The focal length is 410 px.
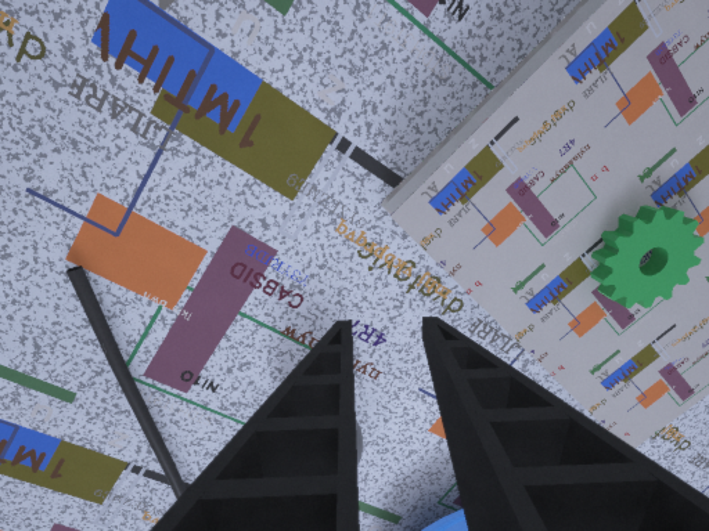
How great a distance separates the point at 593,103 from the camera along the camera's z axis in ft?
0.506

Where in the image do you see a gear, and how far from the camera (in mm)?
[661,262], 177 mm

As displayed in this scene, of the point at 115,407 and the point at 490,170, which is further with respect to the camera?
the point at 115,407

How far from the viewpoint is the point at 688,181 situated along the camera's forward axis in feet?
0.562

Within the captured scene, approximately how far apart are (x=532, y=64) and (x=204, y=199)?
5.63 inches

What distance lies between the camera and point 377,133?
170 millimetres

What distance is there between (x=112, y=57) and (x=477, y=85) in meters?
0.140

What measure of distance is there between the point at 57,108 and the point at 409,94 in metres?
0.134

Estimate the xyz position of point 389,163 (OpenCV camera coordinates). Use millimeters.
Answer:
(15, -44, 175)

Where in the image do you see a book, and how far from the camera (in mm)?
[572,188], 166 mm

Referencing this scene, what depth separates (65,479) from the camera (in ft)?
0.705

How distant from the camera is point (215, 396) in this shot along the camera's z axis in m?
0.207

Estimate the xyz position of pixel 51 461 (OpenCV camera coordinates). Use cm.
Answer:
(-15.5, 10.1, 21.0)

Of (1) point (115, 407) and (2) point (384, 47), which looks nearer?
(2) point (384, 47)

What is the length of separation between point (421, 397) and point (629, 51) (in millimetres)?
180

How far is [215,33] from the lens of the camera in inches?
5.90

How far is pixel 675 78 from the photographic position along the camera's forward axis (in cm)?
15.5

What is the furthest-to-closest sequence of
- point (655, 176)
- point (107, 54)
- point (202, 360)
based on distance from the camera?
point (202, 360) > point (655, 176) > point (107, 54)

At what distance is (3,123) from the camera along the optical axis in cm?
15.2
